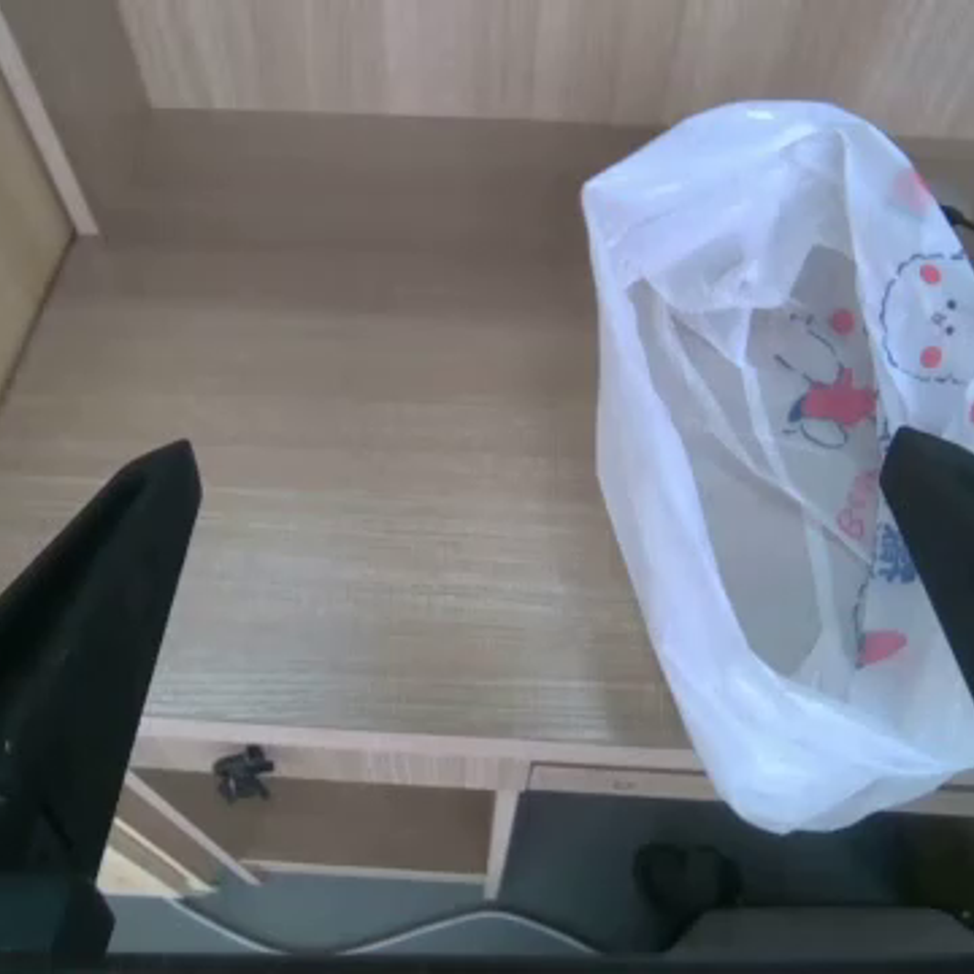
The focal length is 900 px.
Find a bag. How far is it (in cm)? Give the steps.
Pixel: (810, 488)
Edge pixels: (782, 103), (827, 830)
Size in pixels = √((827 − 782)² + (830 − 103)²) = 728 px
True size ≈ 34.4 cm
Depth = focal length × true size / size in pixels = 900 × 34.4 / 728 = 42.5 cm
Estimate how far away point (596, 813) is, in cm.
104.9
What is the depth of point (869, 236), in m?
0.449
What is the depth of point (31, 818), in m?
0.081
